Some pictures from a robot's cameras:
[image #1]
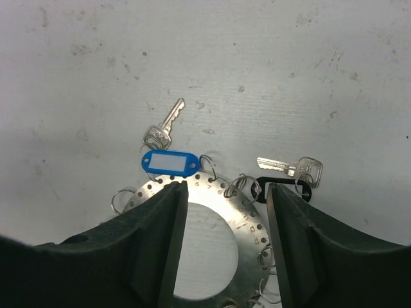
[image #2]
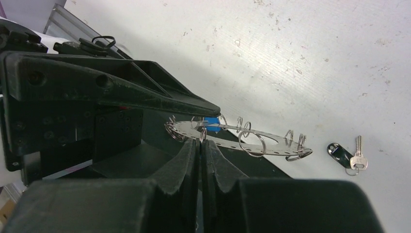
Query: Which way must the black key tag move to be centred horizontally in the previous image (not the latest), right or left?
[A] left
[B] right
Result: A
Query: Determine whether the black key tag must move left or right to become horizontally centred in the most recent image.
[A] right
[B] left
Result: B
